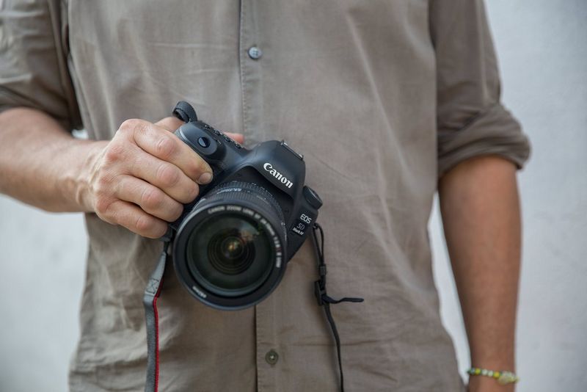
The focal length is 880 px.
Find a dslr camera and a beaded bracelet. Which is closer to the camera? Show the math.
Dslr camera: at (241, 217), depth ≈ 74.3 cm
Beaded bracelet: at (495, 375), depth ≈ 92.2 cm
Depths: 74.3 < 92.2
Closer to the camera: dslr camera
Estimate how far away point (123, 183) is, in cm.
76.7
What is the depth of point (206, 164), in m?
0.783
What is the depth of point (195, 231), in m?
0.742
